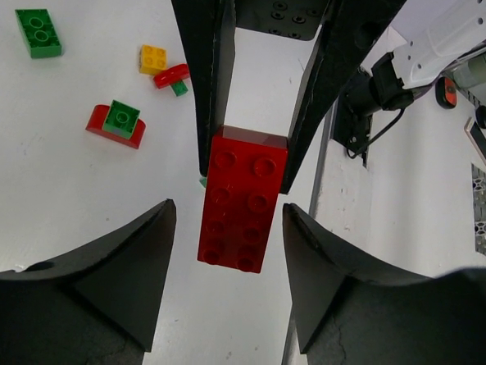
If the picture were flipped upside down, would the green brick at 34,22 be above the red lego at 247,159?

No.

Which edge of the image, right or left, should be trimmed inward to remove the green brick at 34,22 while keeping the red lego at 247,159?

Left.

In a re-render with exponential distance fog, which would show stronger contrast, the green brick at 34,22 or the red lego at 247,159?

The red lego.

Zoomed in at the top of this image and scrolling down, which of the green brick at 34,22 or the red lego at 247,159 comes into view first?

The green brick.

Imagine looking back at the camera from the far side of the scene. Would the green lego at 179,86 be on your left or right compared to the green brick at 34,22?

Left.

